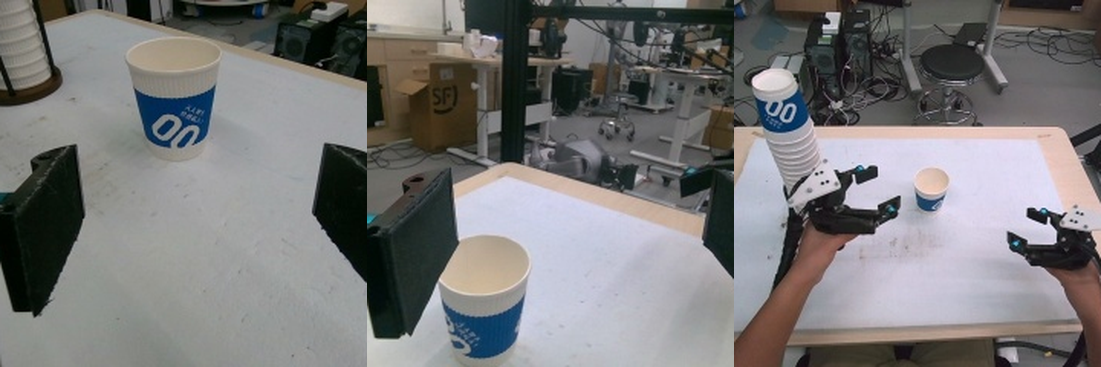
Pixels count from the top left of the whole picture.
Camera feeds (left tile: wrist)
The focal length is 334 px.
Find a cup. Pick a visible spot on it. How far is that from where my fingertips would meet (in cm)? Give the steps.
Where the fingertips would meet: pixel (199, 202), depth ≈ 11.2 cm
Cup: pixel (174, 97), depth ≈ 26.2 cm
Ahead = object depth - fingertip depth = 26.2 - 11.2 = 15.0 cm
Right of the fingertips ≈ -0.7 cm
Down from the fingertips ≈ -7.4 cm
Total distance = sqrt(ahead^2 + right^2 + down^2) = sqrt(15.0^2 + (-0.7)^2 + (-7.4)^2) = 16.7 cm
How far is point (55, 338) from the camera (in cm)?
19.4
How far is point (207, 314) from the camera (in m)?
0.20
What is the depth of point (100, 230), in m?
0.25
